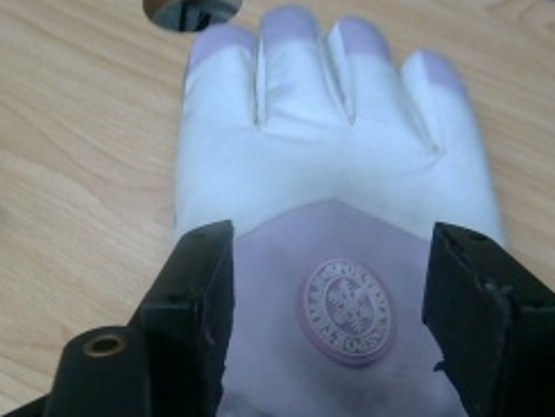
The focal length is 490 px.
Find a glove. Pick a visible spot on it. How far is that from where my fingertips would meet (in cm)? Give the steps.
Where the fingertips would meet: pixel (321, 268), depth ≈ 11.2 cm
Glove: pixel (331, 157), depth ≈ 15.4 cm
Ahead = object depth − fingertip depth = 15.4 − 11.2 = 4.2 cm
Right of the fingertips ≈ 0.7 cm
Down from the fingertips ≈ -3.2 cm
Distance = √(ahead² + right² + down²) = √(4.2² + 0.7² + (-3.2)²) = 5.3 cm
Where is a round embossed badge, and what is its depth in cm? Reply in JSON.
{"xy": [347, 318], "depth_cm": 13.1}
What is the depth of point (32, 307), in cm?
17.2
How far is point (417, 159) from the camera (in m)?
0.159
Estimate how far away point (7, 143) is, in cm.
20.5
